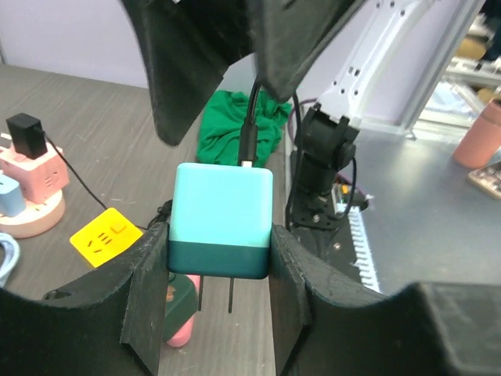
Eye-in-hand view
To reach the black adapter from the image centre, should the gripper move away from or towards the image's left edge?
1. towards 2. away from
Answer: 1.
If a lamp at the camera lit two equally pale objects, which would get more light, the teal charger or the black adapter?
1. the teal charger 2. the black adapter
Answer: 1.
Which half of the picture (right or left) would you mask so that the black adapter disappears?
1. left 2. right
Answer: 1.
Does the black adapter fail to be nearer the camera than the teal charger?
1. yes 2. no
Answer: 1.
